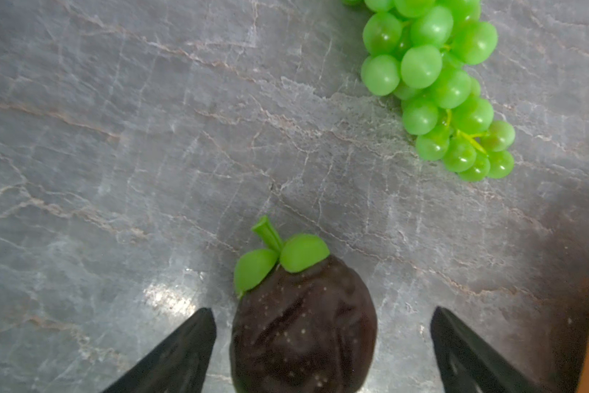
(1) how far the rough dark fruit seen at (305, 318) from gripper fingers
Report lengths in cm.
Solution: The rough dark fruit seen at (305, 318) is 1.1 cm away.
